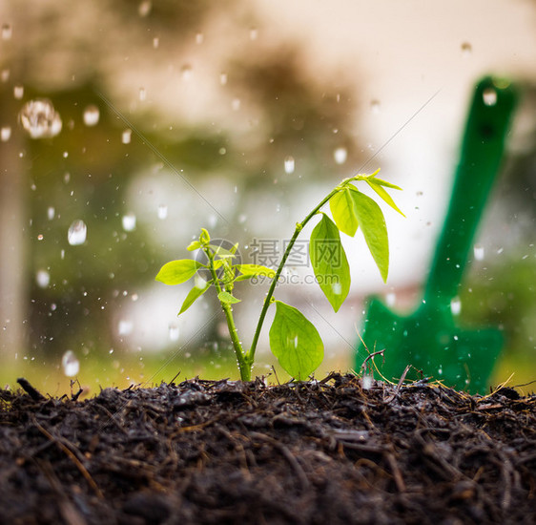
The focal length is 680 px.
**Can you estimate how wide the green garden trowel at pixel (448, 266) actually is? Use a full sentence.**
The real width of the green garden trowel at pixel (448, 266) is roughly 2.8 inches.

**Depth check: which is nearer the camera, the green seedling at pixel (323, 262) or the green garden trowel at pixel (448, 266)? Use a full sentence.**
Comparing how far the green seedling at pixel (323, 262) and the green garden trowel at pixel (448, 266) are from the camera, the nearer is the green seedling.

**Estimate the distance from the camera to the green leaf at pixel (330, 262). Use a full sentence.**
The depth of the green leaf at pixel (330, 262) is 11.3 inches.

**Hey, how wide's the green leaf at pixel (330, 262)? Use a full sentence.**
A grasp on the green leaf at pixel (330, 262) requires a jaw opening of about 0.6 inches.

